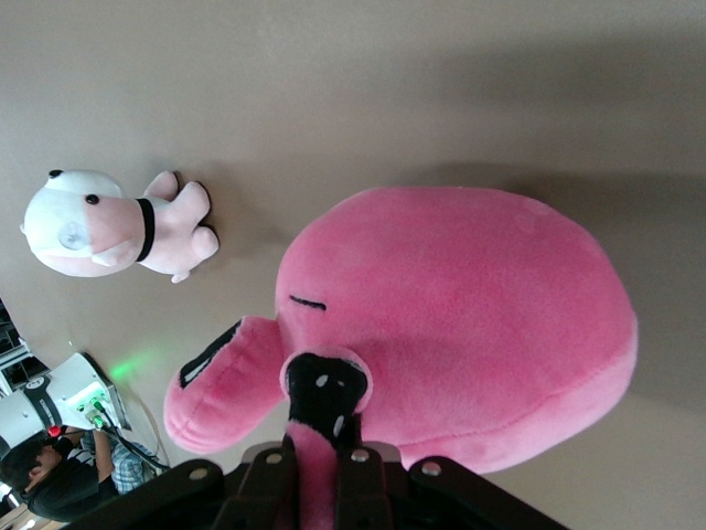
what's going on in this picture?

a black gripper is up against a big pink plush toy on a plain pale surface, with a smaller white and pink plush nearby and a person and some white robotic equipment in the background.

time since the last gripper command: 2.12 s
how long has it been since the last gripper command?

2.12 s

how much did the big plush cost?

can't tell from the photo

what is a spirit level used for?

it's used to check whether a surface is perfectly horizontal or vertical.

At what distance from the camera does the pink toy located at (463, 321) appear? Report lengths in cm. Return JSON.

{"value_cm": 15.8}

